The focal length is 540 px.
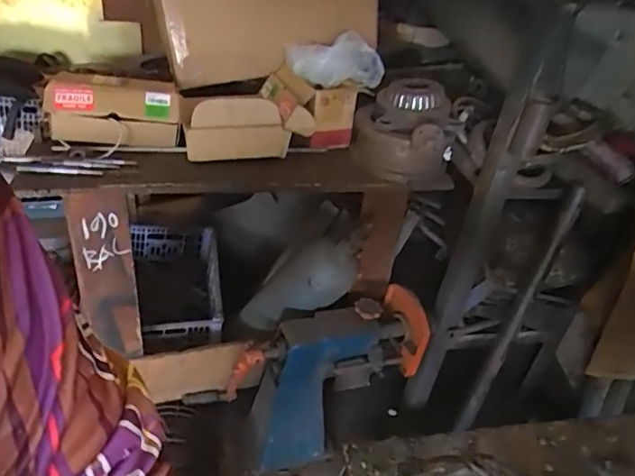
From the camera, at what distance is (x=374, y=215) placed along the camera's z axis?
1.285 m

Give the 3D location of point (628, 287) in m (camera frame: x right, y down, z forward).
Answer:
(0.622, 0.099, 1.126)

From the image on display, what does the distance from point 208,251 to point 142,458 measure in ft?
4.857

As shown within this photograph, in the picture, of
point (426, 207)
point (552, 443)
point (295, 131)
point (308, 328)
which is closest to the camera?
point (552, 443)

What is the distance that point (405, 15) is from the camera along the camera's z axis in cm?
173.6

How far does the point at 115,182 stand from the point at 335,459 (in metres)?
0.991

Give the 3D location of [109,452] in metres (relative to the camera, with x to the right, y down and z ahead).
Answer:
(-0.099, 0.102, 0.254)

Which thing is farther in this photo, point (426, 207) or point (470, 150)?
point (426, 207)

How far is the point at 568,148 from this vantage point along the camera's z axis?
1.211 m

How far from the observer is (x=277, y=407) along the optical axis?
1394 mm

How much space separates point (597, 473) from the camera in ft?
1.716

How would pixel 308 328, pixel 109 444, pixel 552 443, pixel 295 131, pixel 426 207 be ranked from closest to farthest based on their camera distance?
pixel 109 444, pixel 552 443, pixel 295 131, pixel 308 328, pixel 426 207

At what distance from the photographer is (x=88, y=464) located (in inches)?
9.72

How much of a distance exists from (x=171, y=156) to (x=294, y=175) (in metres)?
0.271

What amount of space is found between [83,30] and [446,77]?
47.08 inches

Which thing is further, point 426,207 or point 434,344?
point 426,207

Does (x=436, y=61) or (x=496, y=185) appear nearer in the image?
(x=496, y=185)

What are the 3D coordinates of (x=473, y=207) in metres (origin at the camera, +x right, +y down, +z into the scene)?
(0.368, -0.072, 1.311)

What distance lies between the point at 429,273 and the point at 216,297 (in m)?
0.630

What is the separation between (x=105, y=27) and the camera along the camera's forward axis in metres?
1.758

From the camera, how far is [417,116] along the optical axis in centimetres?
115.3

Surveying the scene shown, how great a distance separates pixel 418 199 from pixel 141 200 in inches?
40.40

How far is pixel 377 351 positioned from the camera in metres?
1.333
